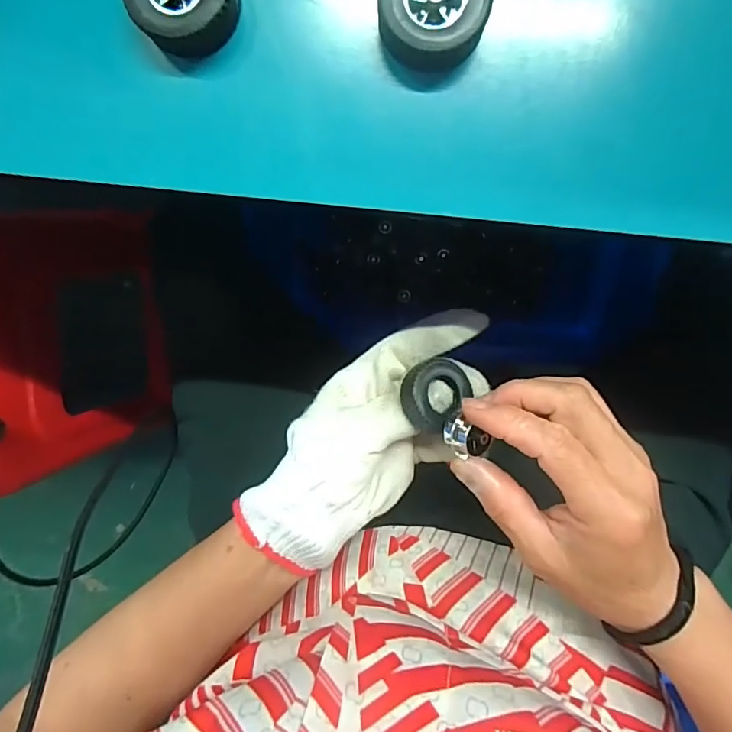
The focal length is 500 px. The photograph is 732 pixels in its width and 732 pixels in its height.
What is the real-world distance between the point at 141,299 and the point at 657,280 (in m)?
0.709

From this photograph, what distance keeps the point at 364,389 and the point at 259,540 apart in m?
0.098

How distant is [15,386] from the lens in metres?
0.506

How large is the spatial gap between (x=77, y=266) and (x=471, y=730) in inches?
24.84

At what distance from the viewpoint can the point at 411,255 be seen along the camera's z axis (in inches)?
34.91

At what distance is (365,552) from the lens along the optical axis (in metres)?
0.312

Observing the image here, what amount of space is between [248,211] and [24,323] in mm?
380

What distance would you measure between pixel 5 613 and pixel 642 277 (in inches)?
55.98

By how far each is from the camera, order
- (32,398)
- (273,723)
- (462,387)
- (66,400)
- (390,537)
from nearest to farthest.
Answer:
1. (273,723)
2. (462,387)
3. (390,537)
4. (32,398)
5. (66,400)

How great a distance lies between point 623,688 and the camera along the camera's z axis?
293 millimetres

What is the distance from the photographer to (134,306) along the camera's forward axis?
2.289 ft

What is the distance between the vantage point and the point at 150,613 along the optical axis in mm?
282

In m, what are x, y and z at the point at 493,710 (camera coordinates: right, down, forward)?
(0.047, 0.126, 0.197)

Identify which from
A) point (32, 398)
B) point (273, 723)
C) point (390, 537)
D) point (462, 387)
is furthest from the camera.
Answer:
point (32, 398)

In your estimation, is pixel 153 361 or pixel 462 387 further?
pixel 153 361

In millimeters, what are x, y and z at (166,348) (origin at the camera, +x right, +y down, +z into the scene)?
(-304, -29, 756)

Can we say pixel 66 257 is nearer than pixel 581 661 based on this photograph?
No

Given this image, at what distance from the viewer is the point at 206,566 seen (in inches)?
11.30

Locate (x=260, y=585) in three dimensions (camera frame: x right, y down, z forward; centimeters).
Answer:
(-5.9, 12.1, 28.9)

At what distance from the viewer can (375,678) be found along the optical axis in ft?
0.676

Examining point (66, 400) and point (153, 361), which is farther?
point (153, 361)

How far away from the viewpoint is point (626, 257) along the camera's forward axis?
0.669m

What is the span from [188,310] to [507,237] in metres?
0.546
